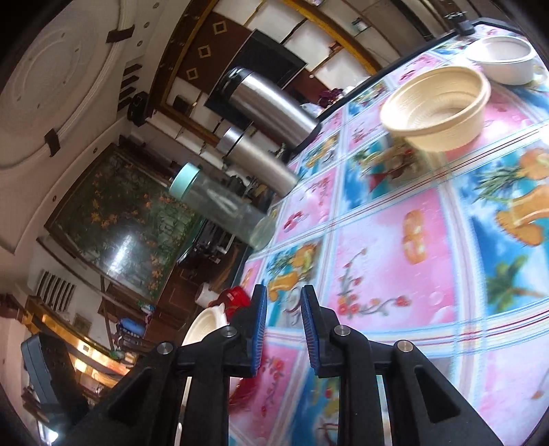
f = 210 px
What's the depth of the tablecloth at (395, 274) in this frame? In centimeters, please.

About 15.5 cm

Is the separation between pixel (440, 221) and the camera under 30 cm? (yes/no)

Yes

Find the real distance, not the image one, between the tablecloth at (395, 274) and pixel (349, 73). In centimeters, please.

About 243.3 cm

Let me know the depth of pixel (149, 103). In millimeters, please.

About 2231 mm

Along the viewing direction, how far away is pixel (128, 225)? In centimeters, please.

About 256.1 cm

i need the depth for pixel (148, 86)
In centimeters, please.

About 215.3 cm

